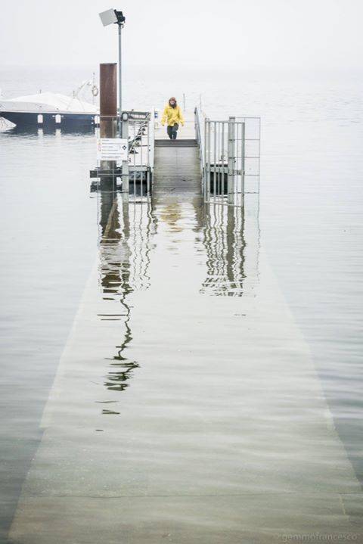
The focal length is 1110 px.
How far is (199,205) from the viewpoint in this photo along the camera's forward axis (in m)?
22.2

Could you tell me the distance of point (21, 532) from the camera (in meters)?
6.31

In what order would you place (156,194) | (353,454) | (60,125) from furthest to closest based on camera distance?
(60,125) → (156,194) → (353,454)

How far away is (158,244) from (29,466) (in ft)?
32.9

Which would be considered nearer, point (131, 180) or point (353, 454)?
point (353, 454)

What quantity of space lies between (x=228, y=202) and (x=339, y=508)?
50.3 ft

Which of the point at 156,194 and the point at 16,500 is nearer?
the point at 16,500

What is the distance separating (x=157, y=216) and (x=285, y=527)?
1461cm

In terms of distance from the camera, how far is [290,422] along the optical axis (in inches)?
323

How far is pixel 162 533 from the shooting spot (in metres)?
6.26

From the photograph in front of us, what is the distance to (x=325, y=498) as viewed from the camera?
675 cm

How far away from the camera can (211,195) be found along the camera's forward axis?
78.8 feet

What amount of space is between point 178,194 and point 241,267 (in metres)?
9.12

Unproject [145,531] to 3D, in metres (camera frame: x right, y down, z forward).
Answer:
(-0.20, 1.47, 6.29)

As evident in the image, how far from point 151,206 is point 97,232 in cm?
272

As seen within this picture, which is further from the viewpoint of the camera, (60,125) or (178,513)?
(60,125)

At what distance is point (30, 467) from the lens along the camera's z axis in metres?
7.32

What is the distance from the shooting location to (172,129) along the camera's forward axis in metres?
28.0

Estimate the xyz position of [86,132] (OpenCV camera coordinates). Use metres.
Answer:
(-6.18, -9.11, 72.12)

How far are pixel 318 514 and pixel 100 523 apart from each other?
4.19ft

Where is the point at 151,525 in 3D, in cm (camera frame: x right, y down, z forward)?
(-17, 145, 636)

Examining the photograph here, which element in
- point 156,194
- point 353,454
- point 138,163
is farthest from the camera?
point 138,163

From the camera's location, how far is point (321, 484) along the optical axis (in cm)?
697
